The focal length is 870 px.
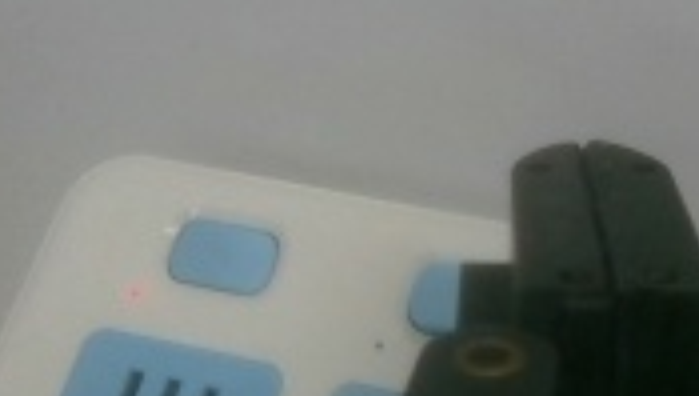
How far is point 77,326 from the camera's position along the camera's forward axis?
0.493 ft

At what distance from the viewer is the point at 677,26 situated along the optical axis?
0.184m

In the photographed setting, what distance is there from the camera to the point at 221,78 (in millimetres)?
199

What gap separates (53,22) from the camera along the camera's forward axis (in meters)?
0.213

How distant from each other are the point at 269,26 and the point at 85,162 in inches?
1.93

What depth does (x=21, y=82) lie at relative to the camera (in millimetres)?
208

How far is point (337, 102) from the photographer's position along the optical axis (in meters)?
0.192

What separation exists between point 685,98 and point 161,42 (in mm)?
118

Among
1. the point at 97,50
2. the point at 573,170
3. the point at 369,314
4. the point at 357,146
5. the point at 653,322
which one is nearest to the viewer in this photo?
the point at 653,322

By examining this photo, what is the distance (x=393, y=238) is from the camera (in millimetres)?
146

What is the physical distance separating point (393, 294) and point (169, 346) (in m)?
0.036

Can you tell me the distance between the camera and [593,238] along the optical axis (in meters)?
0.088

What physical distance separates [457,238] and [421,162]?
0.041 metres

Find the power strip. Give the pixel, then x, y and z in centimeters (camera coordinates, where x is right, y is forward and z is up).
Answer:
(137, 378), at (-3.2, 14.4, -2.8)

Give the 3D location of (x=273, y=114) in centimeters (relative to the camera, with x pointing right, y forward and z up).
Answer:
(-1.6, 19.3, 1.8)

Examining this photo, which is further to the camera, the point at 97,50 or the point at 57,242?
the point at 97,50

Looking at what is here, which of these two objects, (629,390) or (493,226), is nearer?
(629,390)

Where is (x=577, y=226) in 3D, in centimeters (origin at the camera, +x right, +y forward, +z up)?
(2.4, 9.0, -0.3)
